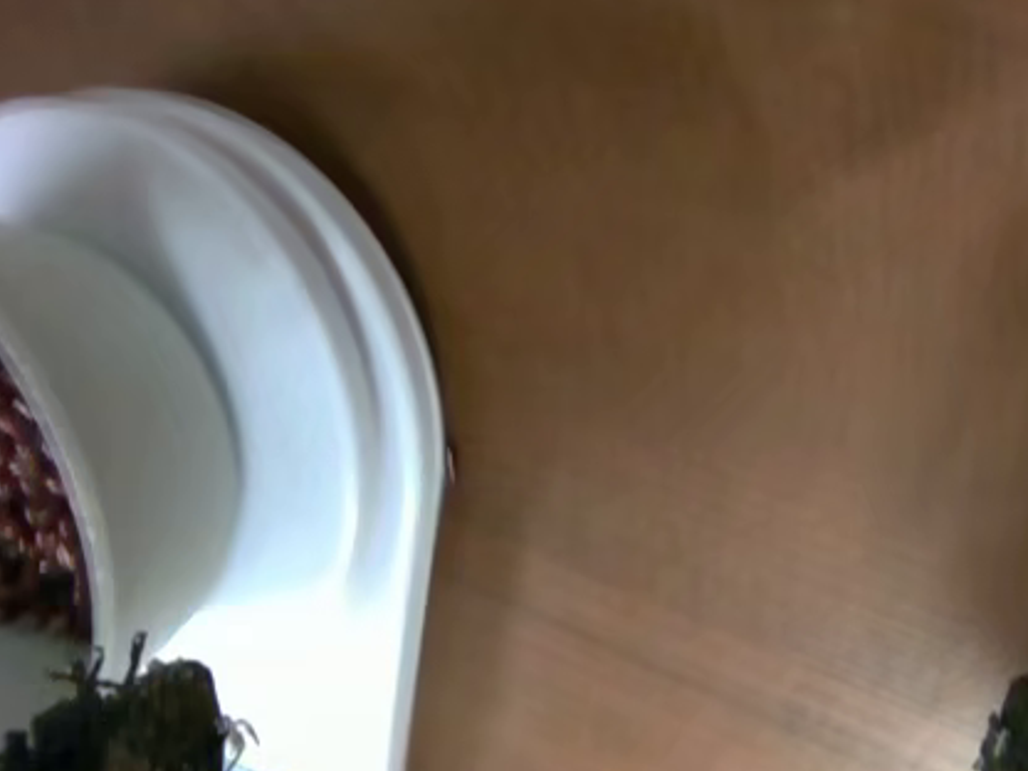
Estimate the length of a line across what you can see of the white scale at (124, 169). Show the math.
Actual size ≈ 17.9 cm
Edge pixels: (83, 94), (404, 762)
Apparent size = √((404 − 83)² + (762 − 94)²) = 741 px
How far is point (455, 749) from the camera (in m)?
0.229
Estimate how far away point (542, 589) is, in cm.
20.7
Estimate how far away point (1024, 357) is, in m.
0.159
